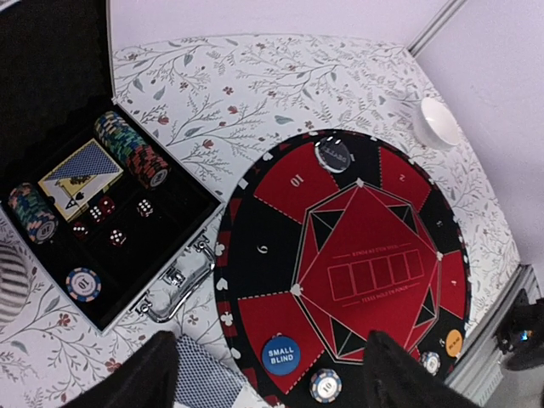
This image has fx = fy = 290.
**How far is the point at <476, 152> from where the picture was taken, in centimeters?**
The camera is 68.3 cm from the point at <476, 152>.

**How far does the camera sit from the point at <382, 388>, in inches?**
2.5 in.

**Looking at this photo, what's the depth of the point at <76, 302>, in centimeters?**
Somewhere near 24.0 cm.

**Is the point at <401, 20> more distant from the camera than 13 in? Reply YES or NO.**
YES.

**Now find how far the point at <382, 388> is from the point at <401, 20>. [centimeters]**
Roughly 82.2 cm.

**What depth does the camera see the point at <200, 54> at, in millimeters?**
The camera is 445 mm from the point at <200, 54>.

